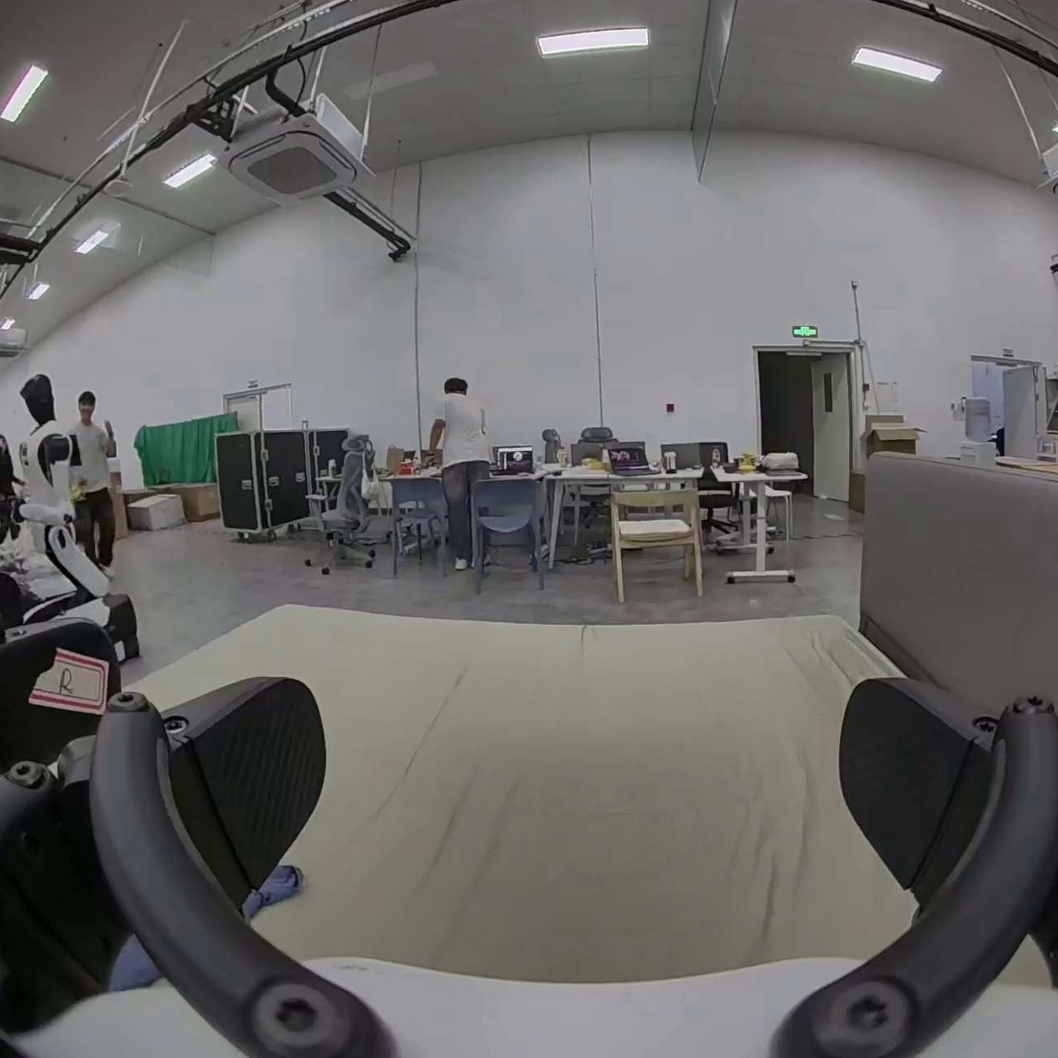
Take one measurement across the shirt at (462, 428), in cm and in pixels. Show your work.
Real size ~ 56.3 cm
Edge pixels: (458, 393), (466, 461)
Apparent size = sqrt((466 - 458)**2 + (461 - 393)**2) = 68 px
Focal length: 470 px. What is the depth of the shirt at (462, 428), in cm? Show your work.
Distance = focal length * real size / apparent size = 470 * 56.3 / 68 = 389.1 cm
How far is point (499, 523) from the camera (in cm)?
313.8
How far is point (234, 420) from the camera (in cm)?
652.6
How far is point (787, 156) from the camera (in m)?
5.372
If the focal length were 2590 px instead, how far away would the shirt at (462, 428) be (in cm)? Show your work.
Distance = focal length * real size / apparent size = 2590 * 56.3 / 68 = 2144.4 cm
